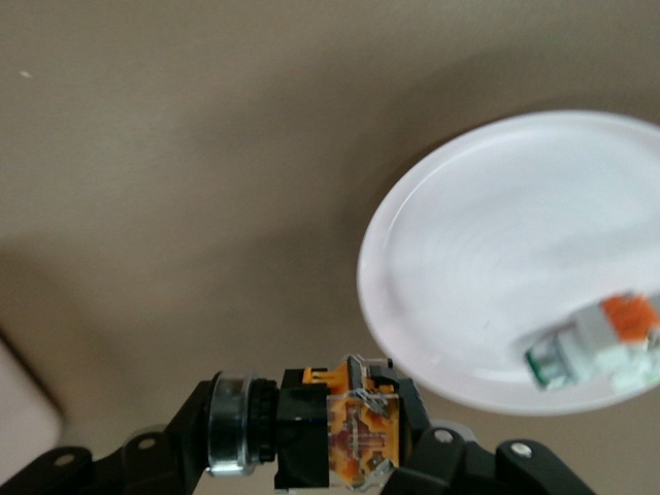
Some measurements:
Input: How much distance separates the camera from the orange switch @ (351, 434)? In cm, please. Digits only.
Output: 13.1
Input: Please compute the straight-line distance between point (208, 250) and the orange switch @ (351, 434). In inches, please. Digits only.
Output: 7.1
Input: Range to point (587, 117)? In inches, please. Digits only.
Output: 6.9
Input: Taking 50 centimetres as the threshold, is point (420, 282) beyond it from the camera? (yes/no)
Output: No
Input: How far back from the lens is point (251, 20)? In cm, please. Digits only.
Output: 19.9
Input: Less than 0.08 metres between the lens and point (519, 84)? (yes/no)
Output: No
